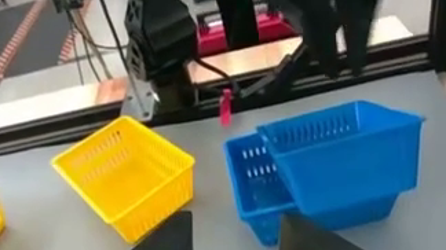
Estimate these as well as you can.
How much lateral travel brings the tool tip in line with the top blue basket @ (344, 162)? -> Looks like 11 centimeters to the right.
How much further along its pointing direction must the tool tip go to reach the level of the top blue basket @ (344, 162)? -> 24 centimeters.
